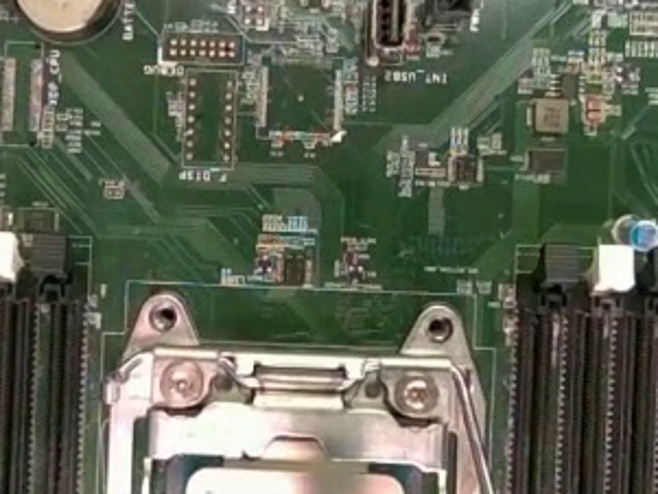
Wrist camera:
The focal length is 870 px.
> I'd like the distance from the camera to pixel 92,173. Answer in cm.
Estimated at 17.4 centimetres.
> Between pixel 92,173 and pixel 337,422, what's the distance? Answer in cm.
I get 7.0 centimetres.
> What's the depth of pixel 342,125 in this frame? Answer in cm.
17.7 centimetres from the camera.
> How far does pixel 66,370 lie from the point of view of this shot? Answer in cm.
Roughly 17.3 centimetres.
